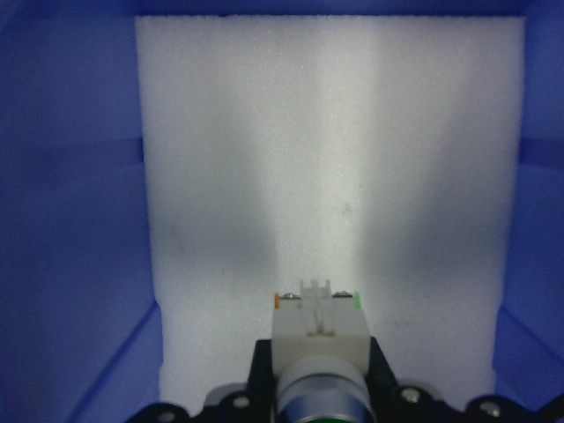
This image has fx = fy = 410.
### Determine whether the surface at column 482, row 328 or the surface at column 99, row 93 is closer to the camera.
surface at column 99, row 93

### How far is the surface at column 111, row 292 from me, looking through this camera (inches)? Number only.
7.2

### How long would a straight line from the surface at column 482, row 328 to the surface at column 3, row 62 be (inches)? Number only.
10.1

